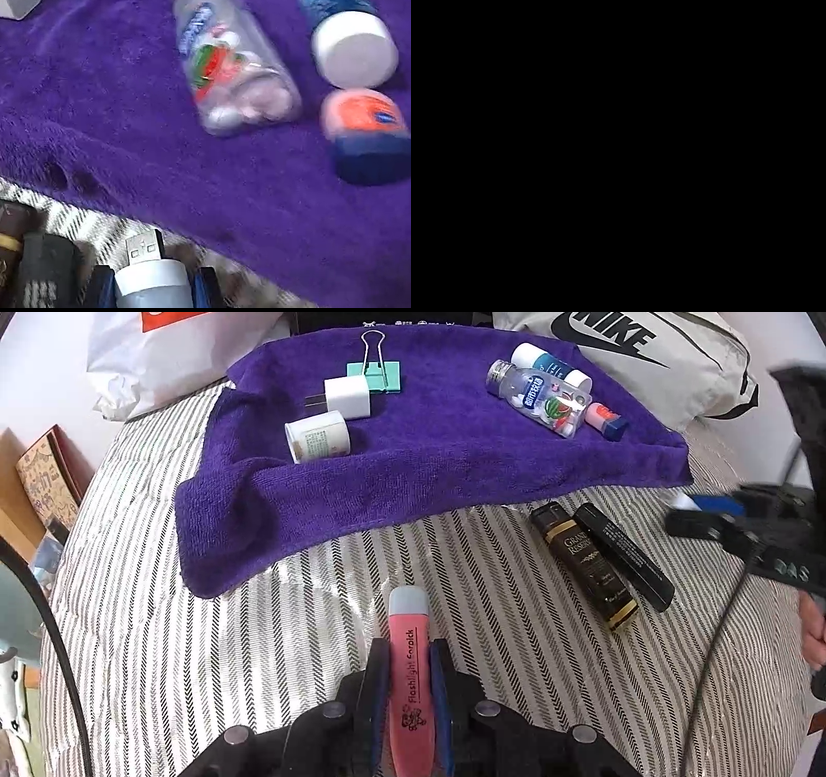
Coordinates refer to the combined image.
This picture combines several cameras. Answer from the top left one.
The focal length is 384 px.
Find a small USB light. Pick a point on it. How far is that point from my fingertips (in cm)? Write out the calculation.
Where the fingertips would meet: at (157, 286), depth ≈ 12.9 cm
Small USB light: at (151, 292), depth ≈ 10.3 cm
Forward = object depth - fingertip depth = 10.3 - 12.9 = -2.6 cm
Right of the fingertips ≈ -0.2 cm
Down from the fingertips ≈ -0.6 cm
Straight-line distance = sqrt(forward^2 + right^2 + down^2) = sqrt((-2.6)^2 + (-0.2)^2 + (-0.6)^2) = 2.7 cm
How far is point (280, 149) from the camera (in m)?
0.143
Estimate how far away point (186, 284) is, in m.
0.108
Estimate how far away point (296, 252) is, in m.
0.095
